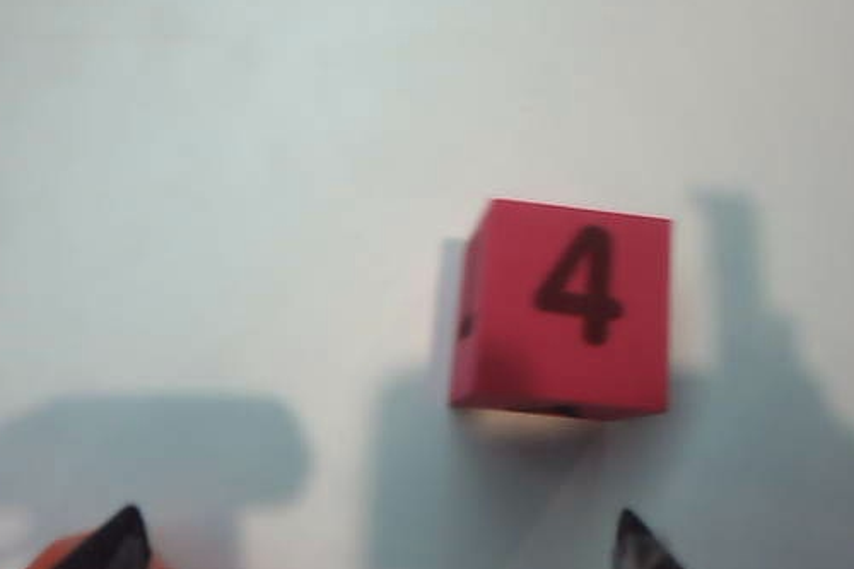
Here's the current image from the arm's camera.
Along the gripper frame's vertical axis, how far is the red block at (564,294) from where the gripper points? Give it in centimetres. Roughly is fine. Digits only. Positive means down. 3
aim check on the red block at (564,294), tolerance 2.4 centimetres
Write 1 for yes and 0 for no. 0
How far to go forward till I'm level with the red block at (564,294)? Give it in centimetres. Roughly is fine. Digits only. 10
